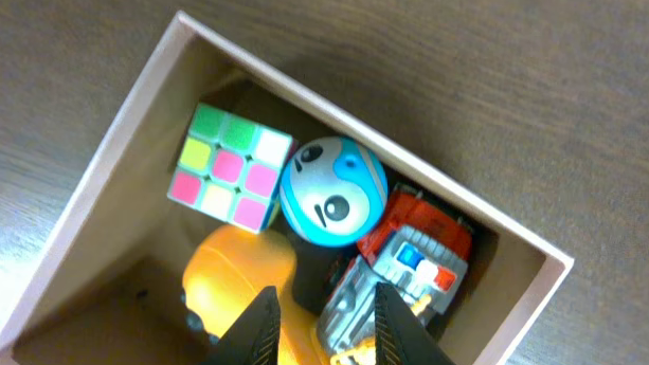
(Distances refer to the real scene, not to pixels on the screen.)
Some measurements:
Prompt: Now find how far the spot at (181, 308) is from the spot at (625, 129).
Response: 331 mm

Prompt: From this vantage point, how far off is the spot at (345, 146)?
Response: 189 mm

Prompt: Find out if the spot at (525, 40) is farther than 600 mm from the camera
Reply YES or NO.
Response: NO

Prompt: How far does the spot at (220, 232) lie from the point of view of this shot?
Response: 192 mm

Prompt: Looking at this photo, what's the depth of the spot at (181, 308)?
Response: 253 mm

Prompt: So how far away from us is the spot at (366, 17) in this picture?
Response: 239 mm

